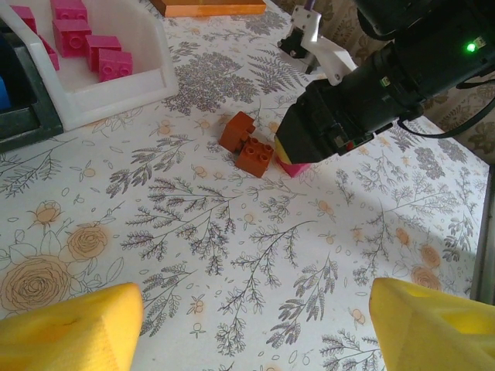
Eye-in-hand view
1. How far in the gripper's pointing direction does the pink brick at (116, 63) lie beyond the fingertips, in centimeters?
I'd say 26 cm.
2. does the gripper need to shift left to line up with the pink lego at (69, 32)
Yes
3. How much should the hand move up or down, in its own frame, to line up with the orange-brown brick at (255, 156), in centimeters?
The TCP, moving up or down in gripper coordinates to center on the orange-brown brick at (255, 156), needs to go 4 cm down.
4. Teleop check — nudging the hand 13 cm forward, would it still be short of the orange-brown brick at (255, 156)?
Yes
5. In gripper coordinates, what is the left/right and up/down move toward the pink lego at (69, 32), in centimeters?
The in-plane displacement from the gripper axis to the pink lego at (69, 32) amounts to 19 cm left and 8 cm up.
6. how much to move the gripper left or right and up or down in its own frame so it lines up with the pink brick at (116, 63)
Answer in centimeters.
To line the gripper up with the pink brick at (116, 63) in its own frame, it should move 14 cm left and 5 cm up.
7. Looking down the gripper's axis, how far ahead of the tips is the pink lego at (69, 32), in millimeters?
Roughly 278 mm ahead of the tips.
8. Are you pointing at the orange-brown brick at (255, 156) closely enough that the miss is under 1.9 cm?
No
